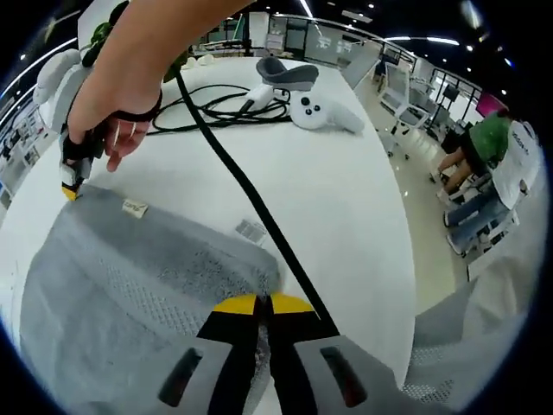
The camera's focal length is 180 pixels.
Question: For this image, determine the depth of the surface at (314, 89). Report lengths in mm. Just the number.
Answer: 465

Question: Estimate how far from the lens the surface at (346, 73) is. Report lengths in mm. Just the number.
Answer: 764

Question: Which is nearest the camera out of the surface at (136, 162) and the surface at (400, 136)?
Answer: surface at (136, 162)

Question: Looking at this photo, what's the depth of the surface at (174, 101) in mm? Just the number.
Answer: 355

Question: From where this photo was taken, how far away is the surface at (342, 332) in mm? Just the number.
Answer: 112

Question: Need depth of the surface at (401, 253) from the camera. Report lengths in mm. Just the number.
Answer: 154

